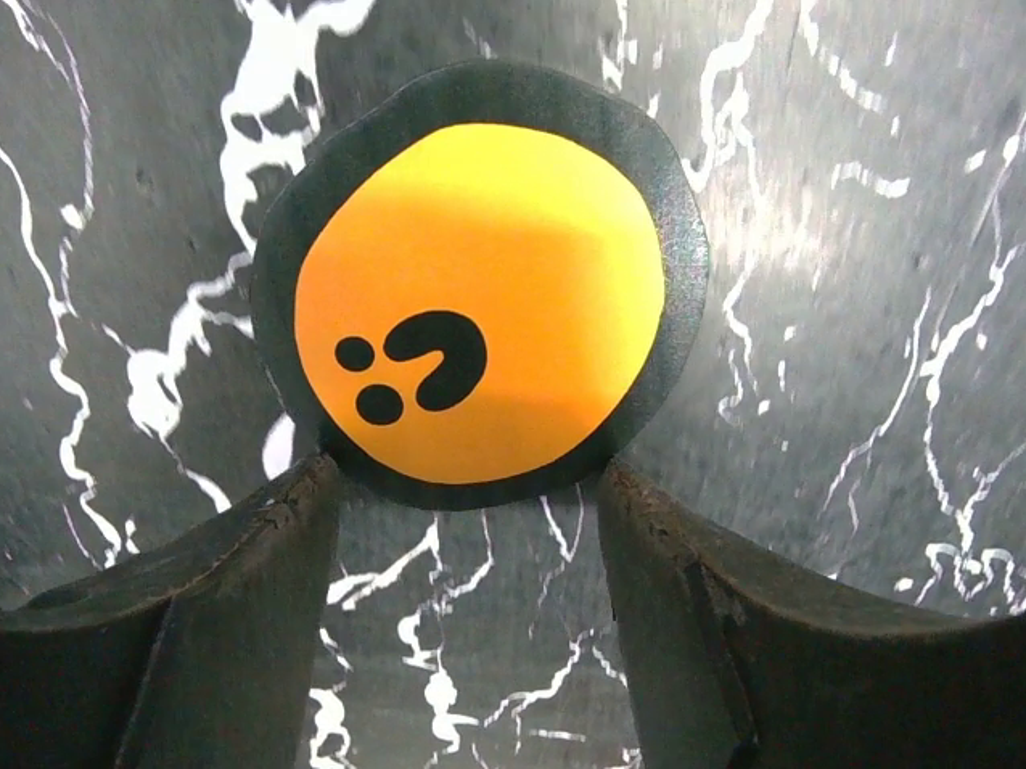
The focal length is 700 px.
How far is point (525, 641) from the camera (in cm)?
17.9
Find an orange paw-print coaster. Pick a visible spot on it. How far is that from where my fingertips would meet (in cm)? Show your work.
Where the fingertips would meet: at (465, 472), depth ≈ 14.9 cm
Orange paw-print coaster: at (486, 263), depth ≈ 12.5 cm
Forward = object depth - fingertip depth = 12.5 - 14.9 = -2.4 cm
Right of the fingertips ≈ 0.4 cm
Down from the fingertips ≈ -4.0 cm
Straight-line distance = sqrt(forward^2 + right^2 + down^2) = sqrt((-2.4)^2 + 0.4^2 + (-4.0)^2) = 4.7 cm
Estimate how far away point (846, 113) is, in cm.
11.2
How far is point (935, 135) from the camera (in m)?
0.113
